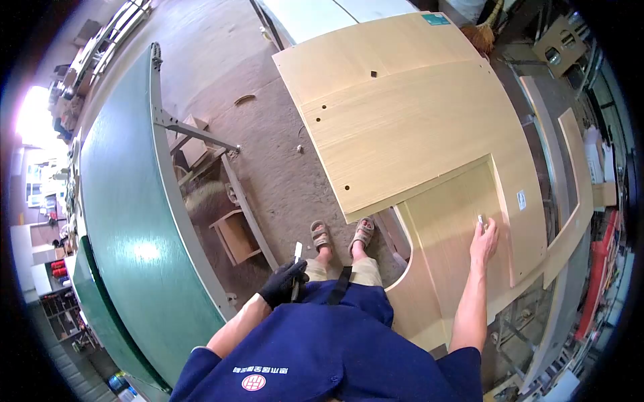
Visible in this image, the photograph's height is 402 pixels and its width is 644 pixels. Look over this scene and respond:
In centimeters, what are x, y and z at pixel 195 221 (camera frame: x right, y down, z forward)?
(-103.5, 16.5, 142.6)

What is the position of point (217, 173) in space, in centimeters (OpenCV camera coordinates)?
(-82.1, -21.4, 142.9)

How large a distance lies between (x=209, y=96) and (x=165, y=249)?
1.450m

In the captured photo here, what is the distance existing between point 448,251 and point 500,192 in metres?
0.257

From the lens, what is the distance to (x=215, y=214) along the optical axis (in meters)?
1.418

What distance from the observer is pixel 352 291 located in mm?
523

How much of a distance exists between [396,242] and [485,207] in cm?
68.6

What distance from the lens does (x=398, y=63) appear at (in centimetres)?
49.7

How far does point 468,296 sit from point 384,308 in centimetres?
23.1

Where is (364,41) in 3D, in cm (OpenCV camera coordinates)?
(12.9, -51.3, 50.9)

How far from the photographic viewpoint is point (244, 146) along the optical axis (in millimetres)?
1399

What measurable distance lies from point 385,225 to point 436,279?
64.1 cm

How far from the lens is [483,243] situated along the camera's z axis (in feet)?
1.419

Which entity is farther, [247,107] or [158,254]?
[247,107]

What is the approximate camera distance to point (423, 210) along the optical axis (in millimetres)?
524

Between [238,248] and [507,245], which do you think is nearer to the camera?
[507,245]

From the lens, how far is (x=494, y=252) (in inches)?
16.82

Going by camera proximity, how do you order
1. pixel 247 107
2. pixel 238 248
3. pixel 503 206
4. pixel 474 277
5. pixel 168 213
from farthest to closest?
pixel 247 107
pixel 238 248
pixel 168 213
pixel 503 206
pixel 474 277

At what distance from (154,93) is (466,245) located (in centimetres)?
135.3

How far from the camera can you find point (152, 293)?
0.575 m

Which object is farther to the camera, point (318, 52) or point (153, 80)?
point (153, 80)

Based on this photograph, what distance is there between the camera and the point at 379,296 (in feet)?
1.719

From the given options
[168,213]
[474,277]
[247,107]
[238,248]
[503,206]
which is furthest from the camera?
[247,107]
